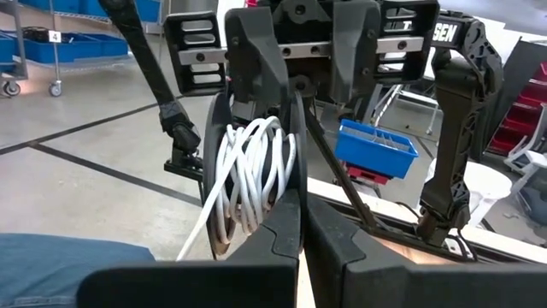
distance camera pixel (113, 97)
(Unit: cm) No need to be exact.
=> 308 cm.
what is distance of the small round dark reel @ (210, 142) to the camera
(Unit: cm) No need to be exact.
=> 11 cm from the camera.
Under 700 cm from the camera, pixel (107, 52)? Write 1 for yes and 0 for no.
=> 1
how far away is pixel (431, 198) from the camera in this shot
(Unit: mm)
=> 572 mm.
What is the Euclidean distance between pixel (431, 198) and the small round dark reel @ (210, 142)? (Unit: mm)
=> Best guess: 587 mm.
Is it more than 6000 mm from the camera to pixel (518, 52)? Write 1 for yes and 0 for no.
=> 0
